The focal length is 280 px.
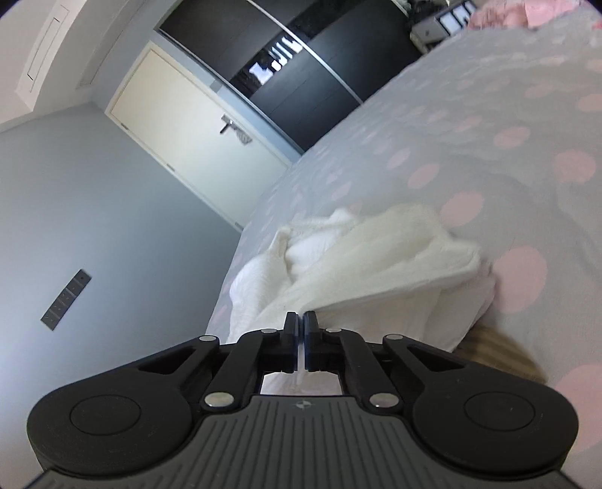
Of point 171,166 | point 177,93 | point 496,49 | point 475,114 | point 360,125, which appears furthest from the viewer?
point 171,166

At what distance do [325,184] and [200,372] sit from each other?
83.7 centimetres

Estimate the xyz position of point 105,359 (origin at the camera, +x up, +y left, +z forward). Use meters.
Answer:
(-0.553, 1.025, 1.115)

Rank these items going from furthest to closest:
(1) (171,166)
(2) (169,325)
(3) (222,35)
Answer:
1. (1) (171,166)
2. (3) (222,35)
3. (2) (169,325)

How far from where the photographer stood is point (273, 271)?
334 mm

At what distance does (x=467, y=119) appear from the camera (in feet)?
1.607

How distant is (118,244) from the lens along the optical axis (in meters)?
1.571

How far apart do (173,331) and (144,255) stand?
562mm

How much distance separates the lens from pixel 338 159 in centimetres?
95.5

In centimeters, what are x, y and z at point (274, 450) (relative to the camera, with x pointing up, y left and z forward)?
(-3.9, 0.6, 4.6)

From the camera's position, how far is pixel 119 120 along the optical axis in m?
2.136

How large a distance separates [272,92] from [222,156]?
0.732 m

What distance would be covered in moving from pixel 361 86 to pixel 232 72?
1105 millimetres

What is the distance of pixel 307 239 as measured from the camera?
38.1cm

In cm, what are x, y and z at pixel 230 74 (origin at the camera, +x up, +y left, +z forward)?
(153.3, 63.4, 202.9)

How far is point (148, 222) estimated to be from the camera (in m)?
1.891

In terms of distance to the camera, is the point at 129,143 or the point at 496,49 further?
the point at 129,143

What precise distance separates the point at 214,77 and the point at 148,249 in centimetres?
153.6

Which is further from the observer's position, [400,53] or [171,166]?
[171,166]

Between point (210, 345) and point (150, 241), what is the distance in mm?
2031

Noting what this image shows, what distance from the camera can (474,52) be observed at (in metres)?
0.706

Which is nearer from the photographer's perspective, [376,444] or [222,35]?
[376,444]

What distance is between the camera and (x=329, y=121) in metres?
2.256
